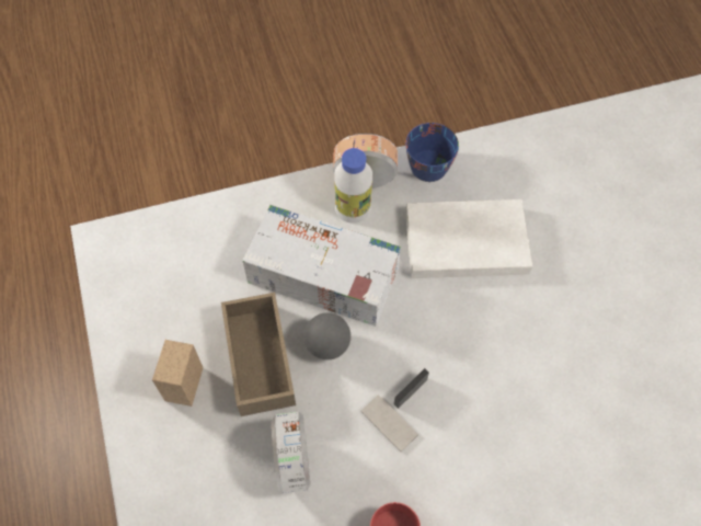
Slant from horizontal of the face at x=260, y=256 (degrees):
0°
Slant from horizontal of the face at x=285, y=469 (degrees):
39°
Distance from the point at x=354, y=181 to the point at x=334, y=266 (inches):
4.3 inches
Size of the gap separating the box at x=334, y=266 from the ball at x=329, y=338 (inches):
0.6 inches
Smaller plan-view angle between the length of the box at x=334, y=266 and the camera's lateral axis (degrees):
20°
